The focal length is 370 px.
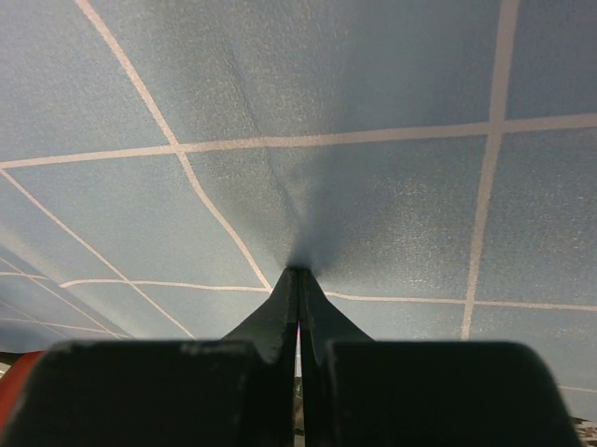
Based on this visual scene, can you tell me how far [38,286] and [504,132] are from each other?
0.264m

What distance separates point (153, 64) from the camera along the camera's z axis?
8.5cm

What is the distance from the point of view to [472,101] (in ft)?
0.248

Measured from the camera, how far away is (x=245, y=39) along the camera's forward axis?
76mm

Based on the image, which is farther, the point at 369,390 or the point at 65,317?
the point at 65,317

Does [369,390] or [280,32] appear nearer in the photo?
[369,390]

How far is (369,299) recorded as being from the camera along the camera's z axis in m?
0.150

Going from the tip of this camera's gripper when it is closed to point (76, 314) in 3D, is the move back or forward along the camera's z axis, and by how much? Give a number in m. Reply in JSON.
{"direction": "forward", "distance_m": 0.109}

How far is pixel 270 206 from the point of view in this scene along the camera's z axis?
116 mm

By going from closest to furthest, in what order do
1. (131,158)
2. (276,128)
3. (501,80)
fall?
(501,80) < (276,128) < (131,158)

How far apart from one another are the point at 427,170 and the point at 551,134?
0.088 ft

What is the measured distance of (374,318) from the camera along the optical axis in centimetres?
16.3

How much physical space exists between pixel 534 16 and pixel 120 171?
0.380ft

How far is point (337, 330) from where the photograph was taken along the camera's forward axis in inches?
3.33

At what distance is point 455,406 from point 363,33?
2.58 inches

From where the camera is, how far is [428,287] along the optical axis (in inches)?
5.25

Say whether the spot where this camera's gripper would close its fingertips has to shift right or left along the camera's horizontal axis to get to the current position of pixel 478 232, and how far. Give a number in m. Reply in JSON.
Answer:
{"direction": "right", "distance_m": 0.053}

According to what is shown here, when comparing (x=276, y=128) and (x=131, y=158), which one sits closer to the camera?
(x=276, y=128)

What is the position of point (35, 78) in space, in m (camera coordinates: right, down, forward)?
(-0.071, -0.040, 0.096)

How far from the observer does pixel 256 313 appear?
9.7 cm

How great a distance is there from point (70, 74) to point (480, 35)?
0.314 ft

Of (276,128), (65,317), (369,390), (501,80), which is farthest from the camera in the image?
(65,317)

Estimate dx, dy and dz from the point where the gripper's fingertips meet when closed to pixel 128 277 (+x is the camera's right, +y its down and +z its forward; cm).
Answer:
(-8.7, 0.7, 3.7)

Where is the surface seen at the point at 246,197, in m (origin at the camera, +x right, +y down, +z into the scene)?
(-0.018, -0.009, 0.116)

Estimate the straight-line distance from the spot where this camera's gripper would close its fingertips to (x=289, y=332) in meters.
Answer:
0.065

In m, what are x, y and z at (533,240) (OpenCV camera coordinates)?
(0.066, 0.004, 0.104)

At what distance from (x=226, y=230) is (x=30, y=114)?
0.068 meters
